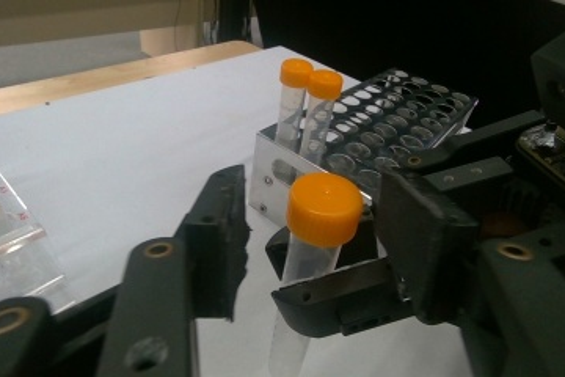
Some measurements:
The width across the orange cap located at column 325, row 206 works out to 21 mm.
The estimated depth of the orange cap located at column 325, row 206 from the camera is 95 mm.
